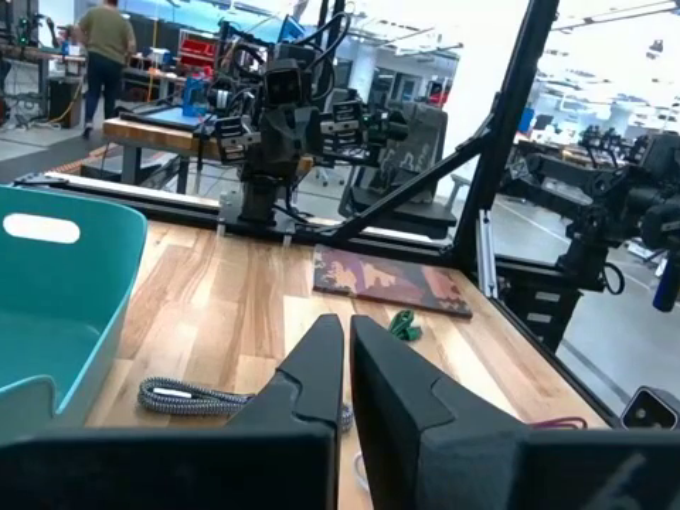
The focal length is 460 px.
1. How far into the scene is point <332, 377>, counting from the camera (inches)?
2.9 in.
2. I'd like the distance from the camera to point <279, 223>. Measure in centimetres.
75.0 cm.
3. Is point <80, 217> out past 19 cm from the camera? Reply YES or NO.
YES.
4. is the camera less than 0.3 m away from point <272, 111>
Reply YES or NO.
NO.
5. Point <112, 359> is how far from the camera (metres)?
0.357 m.
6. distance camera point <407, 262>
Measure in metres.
0.769 m.
